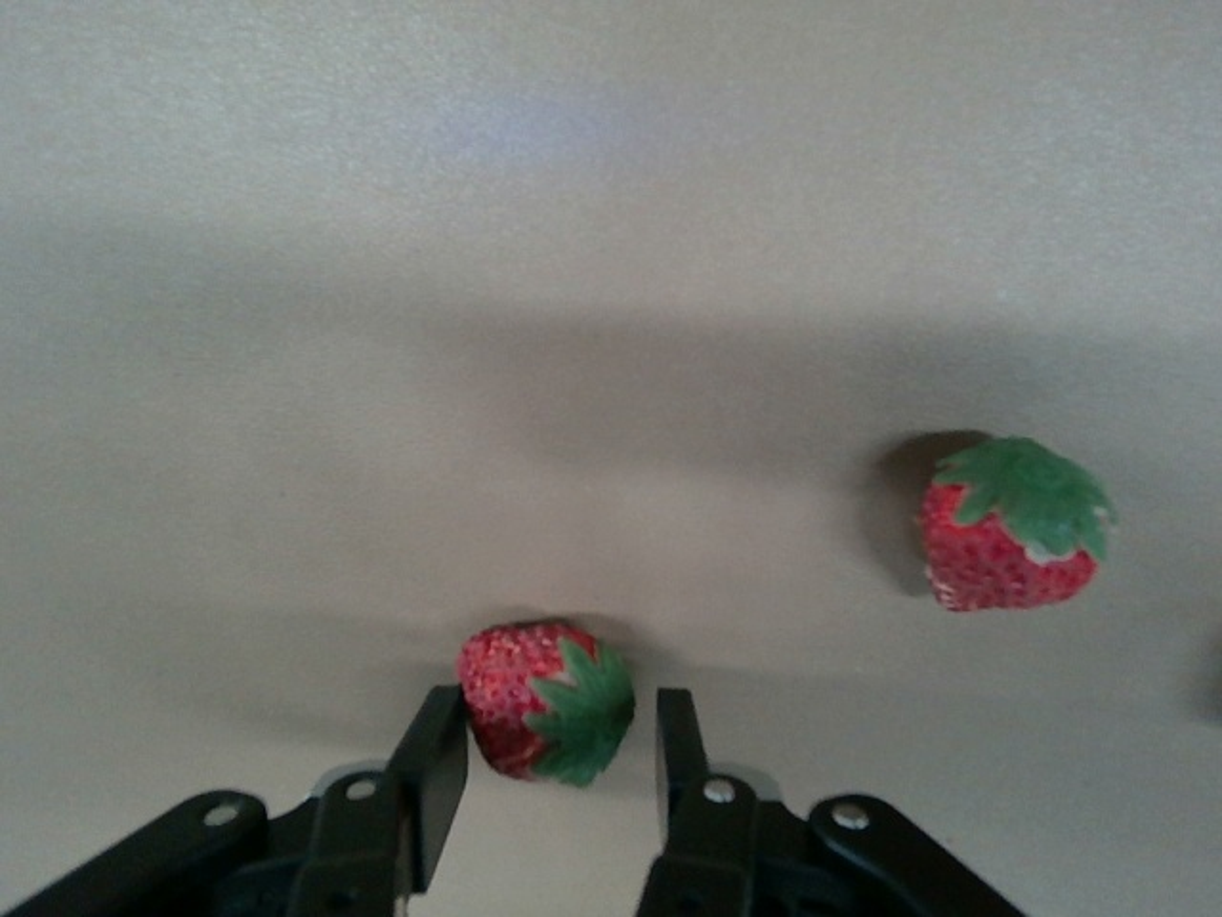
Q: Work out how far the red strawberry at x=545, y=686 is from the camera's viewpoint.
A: 5.7in
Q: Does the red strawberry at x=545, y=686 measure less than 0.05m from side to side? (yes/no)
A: Yes
